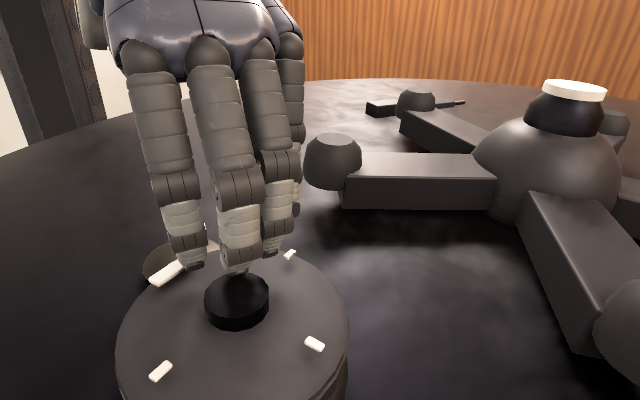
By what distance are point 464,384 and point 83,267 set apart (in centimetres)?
23.6

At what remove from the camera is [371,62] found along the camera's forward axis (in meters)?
2.532

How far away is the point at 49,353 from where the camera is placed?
0.179 meters

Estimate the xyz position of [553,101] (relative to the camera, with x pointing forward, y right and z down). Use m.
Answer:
(0.286, 0.186, -0.078)

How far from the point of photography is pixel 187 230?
144 millimetres

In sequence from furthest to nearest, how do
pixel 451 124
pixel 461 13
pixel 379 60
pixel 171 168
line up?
pixel 379 60
pixel 461 13
pixel 451 124
pixel 171 168

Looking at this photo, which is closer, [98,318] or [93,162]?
[98,318]

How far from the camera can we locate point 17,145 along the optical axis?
1.757 m

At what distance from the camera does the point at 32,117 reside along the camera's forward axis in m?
0.854

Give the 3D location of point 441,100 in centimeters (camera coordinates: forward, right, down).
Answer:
(62.8, 21.3, -17.4)

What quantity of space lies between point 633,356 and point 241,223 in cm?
17.7

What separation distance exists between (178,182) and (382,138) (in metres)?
0.374

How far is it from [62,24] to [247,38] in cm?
89.4

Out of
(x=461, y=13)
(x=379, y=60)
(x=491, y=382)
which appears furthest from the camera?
(x=379, y=60)

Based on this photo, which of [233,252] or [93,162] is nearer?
[233,252]

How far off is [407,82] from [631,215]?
0.576 metres

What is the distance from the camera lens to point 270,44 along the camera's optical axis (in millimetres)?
144

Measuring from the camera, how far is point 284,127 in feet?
0.464

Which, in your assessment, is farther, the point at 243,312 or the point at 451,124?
the point at 451,124

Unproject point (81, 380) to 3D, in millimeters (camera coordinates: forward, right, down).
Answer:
(168, -112, 84)

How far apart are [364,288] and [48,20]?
0.924 metres

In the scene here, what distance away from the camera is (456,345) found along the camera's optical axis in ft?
0.647

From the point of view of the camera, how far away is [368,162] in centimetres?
31.0
